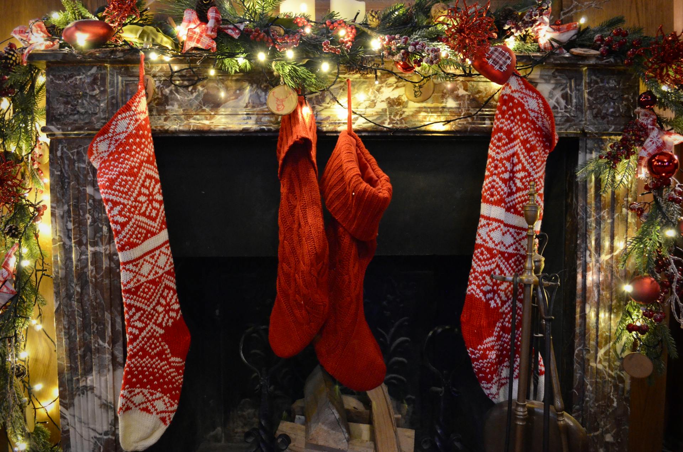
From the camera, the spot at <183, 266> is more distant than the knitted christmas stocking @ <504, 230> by 16.3 cm.
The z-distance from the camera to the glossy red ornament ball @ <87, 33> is 97.4 cm.
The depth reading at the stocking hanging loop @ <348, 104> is 101.8 cm.
